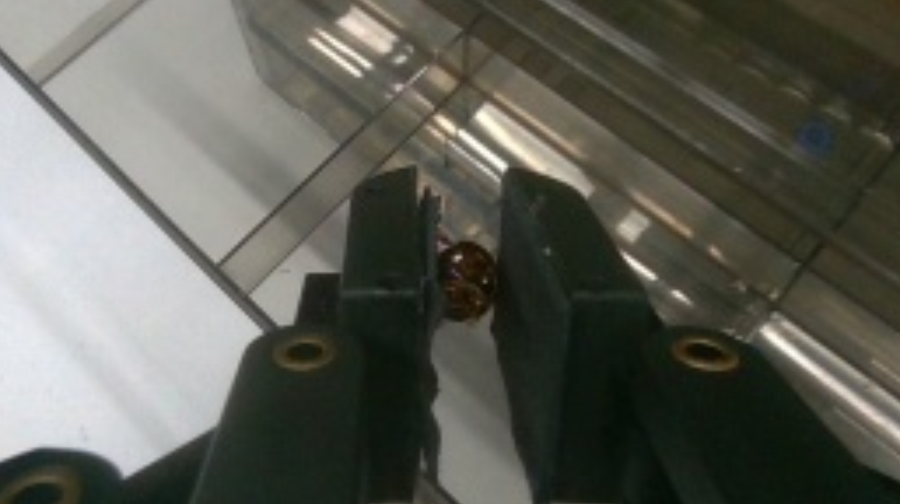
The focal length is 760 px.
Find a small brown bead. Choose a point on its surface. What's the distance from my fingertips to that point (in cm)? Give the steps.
Where the fingertips would meet: at (444, 239), depth ≈ 11.2 cm
Small brown bead: at (467, 281), depth ≈ 10.8 cm
Ahead = object depth − fingertip depth = 10.8 − 11.2 = -0.4 cm
Right of the fingertips ≈ 0.3 cm
Down from the fingertips ≈ 0.6 cm
Total distance = √(ahead² + right² + down²) = √((-0.4)² + 0.3² + 0.6²) = 0.8 cm
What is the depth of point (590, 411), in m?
0.08
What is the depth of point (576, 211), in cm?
9.2
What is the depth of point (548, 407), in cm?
8.0
